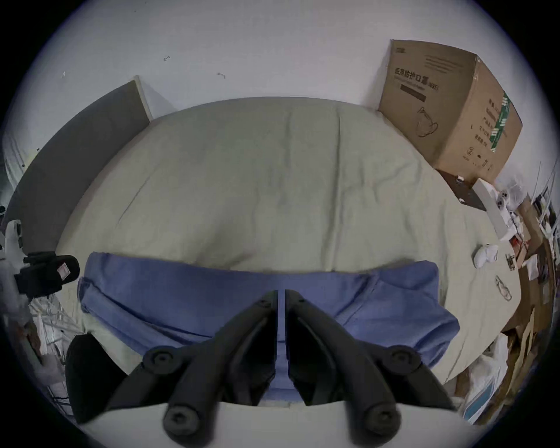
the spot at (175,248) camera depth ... 0.244m
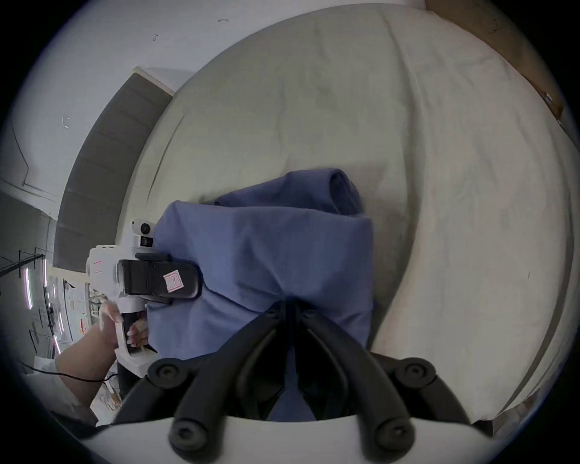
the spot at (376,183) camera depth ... 0.106m
